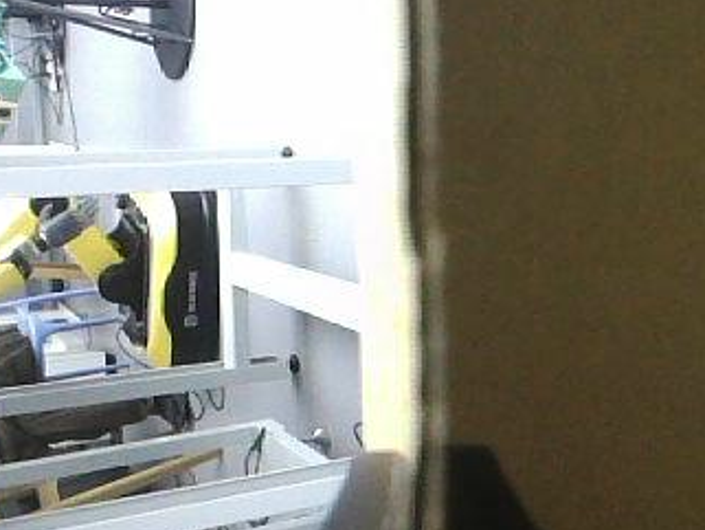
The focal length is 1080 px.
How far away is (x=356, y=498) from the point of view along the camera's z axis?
10.3cm

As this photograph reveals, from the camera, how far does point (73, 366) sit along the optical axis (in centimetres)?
259.4

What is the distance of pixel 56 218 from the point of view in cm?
245.6

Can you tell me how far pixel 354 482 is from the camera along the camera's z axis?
0.351 ft

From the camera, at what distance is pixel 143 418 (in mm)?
2402

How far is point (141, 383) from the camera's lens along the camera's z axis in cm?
206.4

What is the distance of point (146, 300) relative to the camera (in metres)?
2.370
